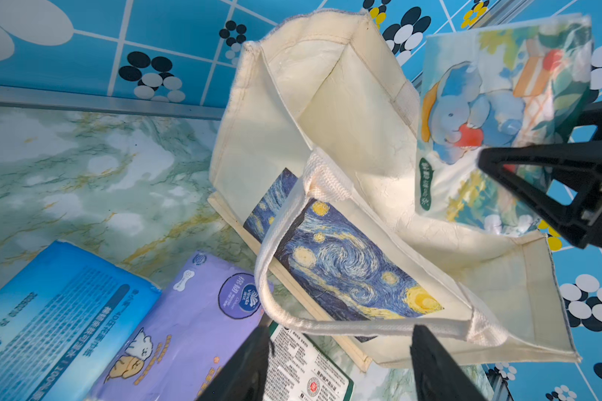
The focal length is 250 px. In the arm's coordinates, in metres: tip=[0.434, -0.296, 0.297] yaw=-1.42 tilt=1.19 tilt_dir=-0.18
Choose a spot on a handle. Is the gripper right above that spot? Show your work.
Handle: pixel (276, 235)
Where the gripper would land: (195, 364)
Error right in the image ≈ 0.005 m
Error up in the image ≈ 0.073 m
Image right, in the arm's axes = (cos(yaw), sin(yaw)) = (cos(-1.42), sin(-1.42)) = (0.150, -0.989)
Image up, in the arm's axes = (-sin(yaw), cos(yaw)) = (0.989, 0.150)
Move = error right × image right + error up × image up = 0.005 × (0.150, -0.989) + 0.073 × (0.989, 0.150) = (0.073, 0.006) m
Goal = tip + move = (0.434, -0.296) + (0.073, 0.006) = (0.507, -0.290) m
Length of the move = √(0.073² + 0.006²) = 0.073 m
Lined up (within 0.02 m)? 0.073 ≥ 0.02, so no
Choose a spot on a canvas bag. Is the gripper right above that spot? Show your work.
Canvas bag: pixel (314, 26)
Where the gripper would land: (195, 364)
Error right in the image ≈ -0.019 m, after correcting for the viewing angle (in raw pixels, the point is right of the landing spot)
Error up in the image ≈ 0.224 m
Image right, in the arm's axes = (cos(yaw), sin(yaw)) = (cos(-1.42), sin(-1.42)) = (0.150, -0.989)
Image up, in the arm's axes = (-sin(yaw), cos(yaw)) = (0.989, 0.150)
Move = error right × image right + error up × image up = -0.019 × (0.150, -0.989) + 0.224 × (0.989, 0.150) = (0.219, 0.052) m
Goal = tip + move = (0.434, -0.296) + (0.219, 0.052) = (0.653, -0.244) m
Length of the move = √(0.219² + 0.052²) = 0.225 m
Lined up (within 0.02 m)? 0.225 ≥ 0.02, so no
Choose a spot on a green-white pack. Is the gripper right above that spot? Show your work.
Green-white pack: pixel (501, 115)
Where the gripper would land: (195, 364)
Error right in the image ≈ 0.088 m
Error up in the image ≈ 0.123 m
Image right, in the arm's axes = (cos(yaw), sin(yaw)) = (cos(-1.42), sin(-1.42)) = (0.150, -0.989)
Image up, in the arm's axes = (-sin(yaw), cos(yaw)) = (0.989, 0.150)
Move = error right × image right + error up × image up = 0.088 × (0.150, -0.989) + 0.123 × (0.989, 0.150) = (0.135, -0.069) m
Goal = tip + move = (0.434, -0.296) + (0.135, -0.069) = (0.569, -0.365) m
Length of the move = √(0.135² + (-0.069)²) = 0.152 m
Lined up (within 0.02 m)? 0.152 ≥ 0.02, so no
